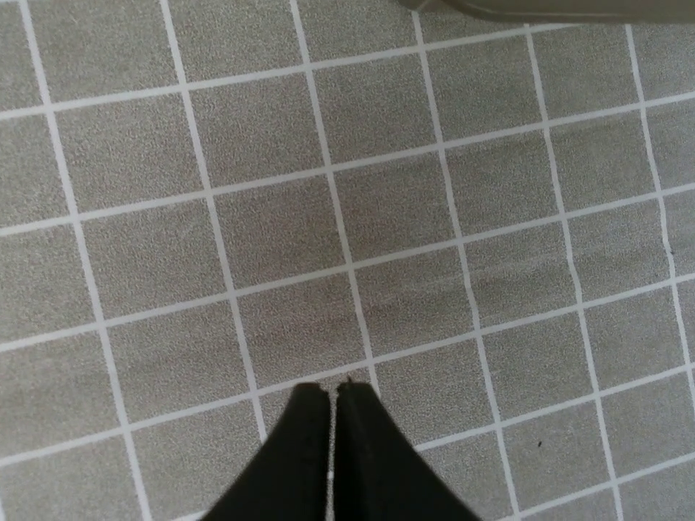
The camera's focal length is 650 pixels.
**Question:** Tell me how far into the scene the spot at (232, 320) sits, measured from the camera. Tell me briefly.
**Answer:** Close to 9.6 inches.

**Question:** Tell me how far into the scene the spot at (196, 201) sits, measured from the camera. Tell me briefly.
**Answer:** Close to 9.5 inches.

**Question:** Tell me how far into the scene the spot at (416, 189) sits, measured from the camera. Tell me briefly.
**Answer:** Close to 10.4 inches.

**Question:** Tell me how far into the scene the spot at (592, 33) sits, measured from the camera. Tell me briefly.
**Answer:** Close to 11.2 inches.

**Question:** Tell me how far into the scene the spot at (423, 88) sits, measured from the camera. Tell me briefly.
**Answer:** Close to 10.4 inches.

